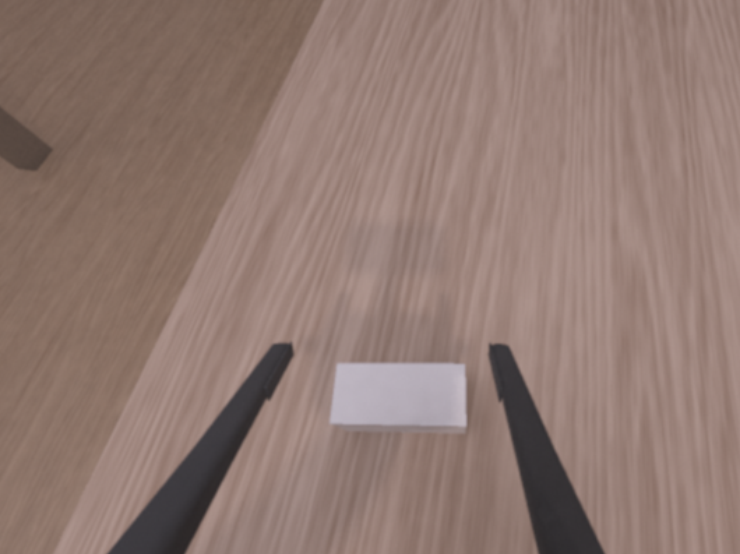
approach-axis distance from fingertips to the block: 0.078 meters
the spot at pixel (582, 64) side relative to gripper (left/right): Right
fingertip distance (the spot at pixel (391, 514)): 0.176 meters
Image-frame vertical shift to point the jaws at the block: Down
jaw tips to the spot at pixel (582, 64) forward along the gripper's axis: 0.380 meters
